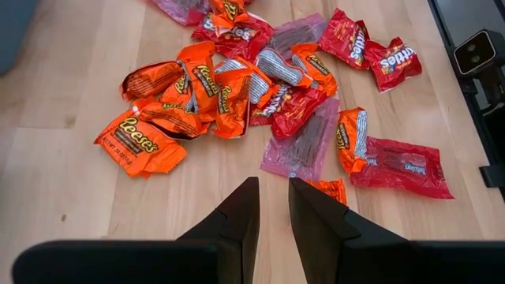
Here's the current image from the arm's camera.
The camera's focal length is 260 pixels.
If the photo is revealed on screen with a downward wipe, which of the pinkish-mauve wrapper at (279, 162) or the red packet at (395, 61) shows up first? the red packet
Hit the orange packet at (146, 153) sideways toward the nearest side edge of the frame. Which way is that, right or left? left
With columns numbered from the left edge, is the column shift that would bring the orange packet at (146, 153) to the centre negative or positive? positive
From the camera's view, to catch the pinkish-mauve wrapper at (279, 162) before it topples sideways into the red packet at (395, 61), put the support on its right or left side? right
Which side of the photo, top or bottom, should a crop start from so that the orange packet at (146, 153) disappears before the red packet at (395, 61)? bottom
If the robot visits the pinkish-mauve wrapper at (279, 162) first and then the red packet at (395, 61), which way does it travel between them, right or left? right
